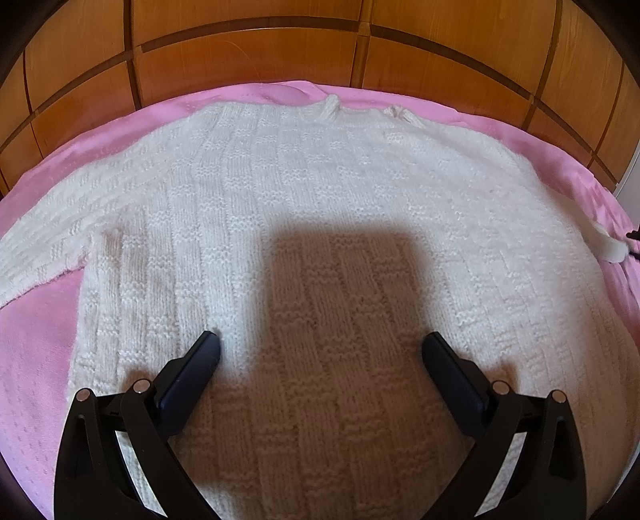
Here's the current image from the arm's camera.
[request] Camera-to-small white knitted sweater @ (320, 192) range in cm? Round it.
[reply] 15 cm
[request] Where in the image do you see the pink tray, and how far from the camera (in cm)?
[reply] not in this picture
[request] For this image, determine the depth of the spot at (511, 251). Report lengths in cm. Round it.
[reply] 13 cm
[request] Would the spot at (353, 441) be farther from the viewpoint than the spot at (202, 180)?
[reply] no
